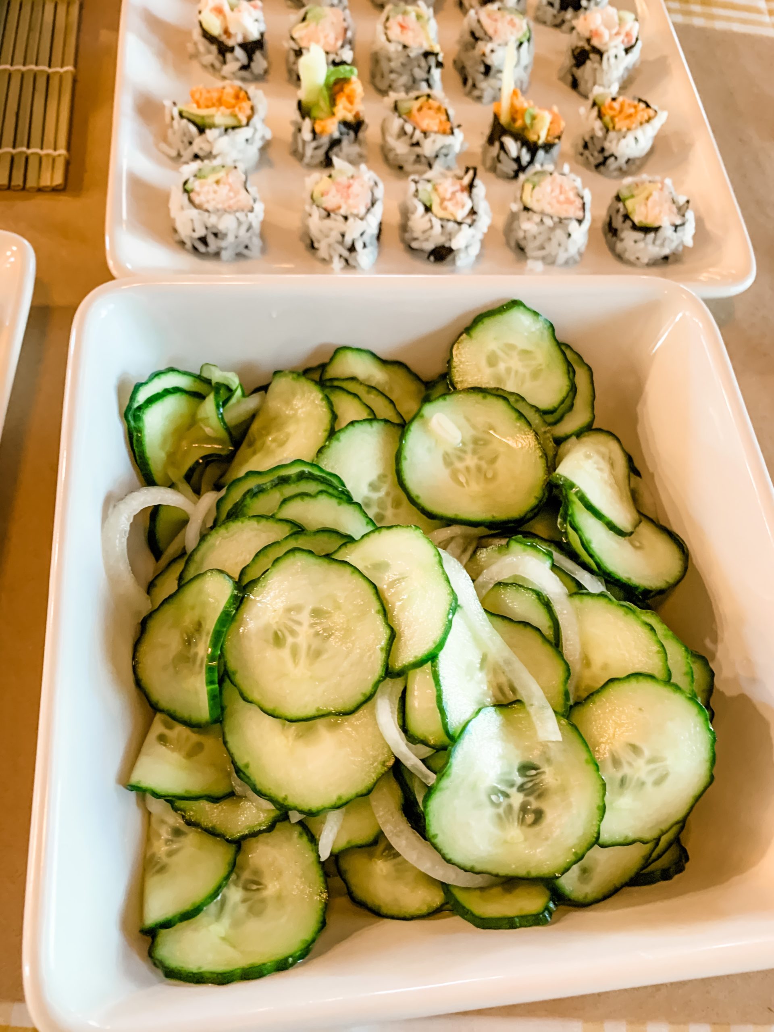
Would the sushi roll near column 327, row 113 go between two walls 50 mm apart? Return JSON.
=> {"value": true}
For a two-finger grasp, how wide is the cucumber salad? [mm] A rough figure will do. Return JSON.
=> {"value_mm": 167}
If you measured the sushi roll near column 327, row 113 with a tape, what would you get along its longest side? [mm] A rough figure will do. Return JSON.
=> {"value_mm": 54}
Pick the farther one: the cucumber slice with green skin near column 515, row 799 or the sushi roll near column 327, row 113. Return JSON.
=> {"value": "sushi roll"}
